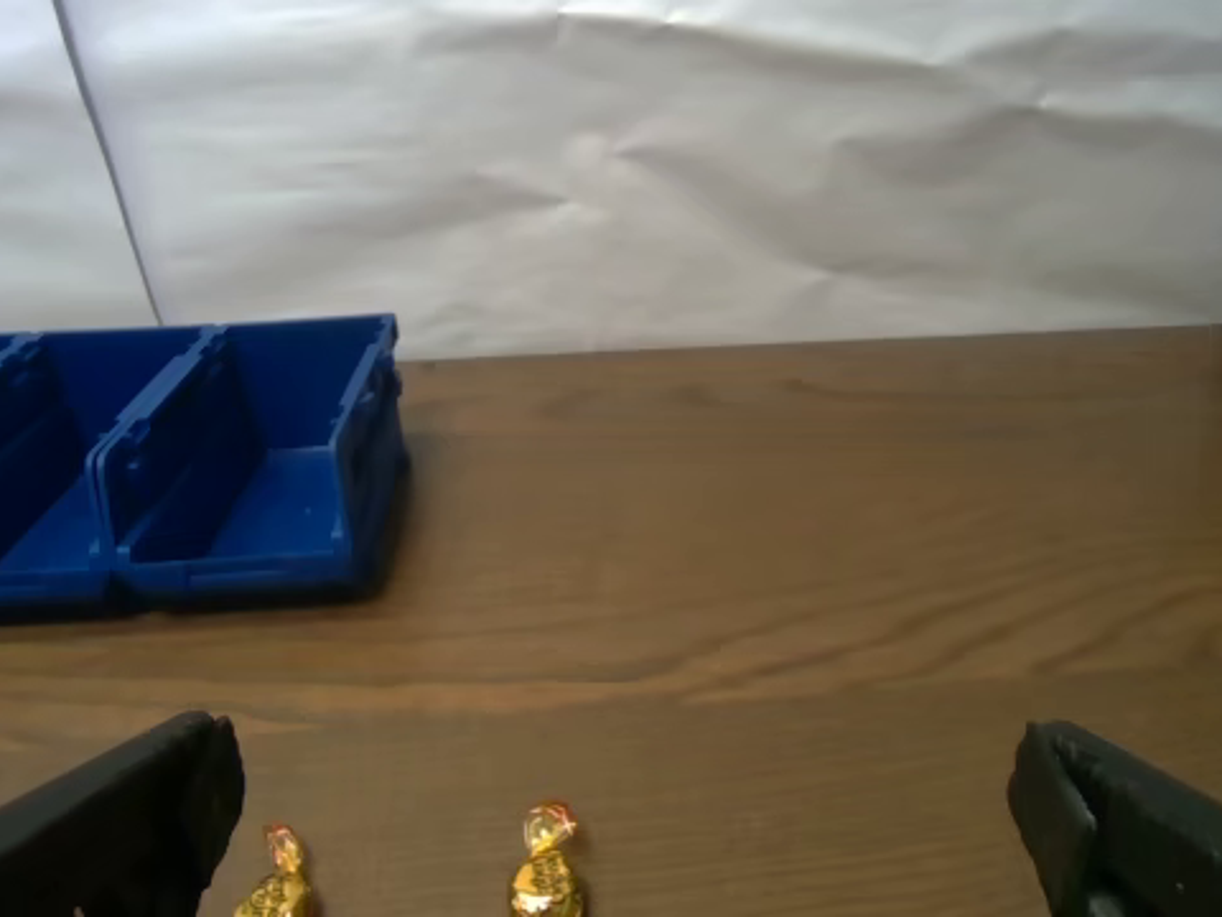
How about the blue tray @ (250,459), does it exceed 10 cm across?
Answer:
Yep.
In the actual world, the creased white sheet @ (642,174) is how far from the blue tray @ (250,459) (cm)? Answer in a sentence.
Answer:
Measured point to point, the creased white sheet @ (642,174) and the blue tray @ (250,459) are 30.5 cm apart.
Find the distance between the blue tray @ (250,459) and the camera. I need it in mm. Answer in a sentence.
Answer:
The blue tray @ (250,459) lies at roughly 475 mm from the camera.
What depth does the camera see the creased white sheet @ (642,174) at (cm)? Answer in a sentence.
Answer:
The camera is separated from the creased white sheet @ (642,174) by 55.4 cm.
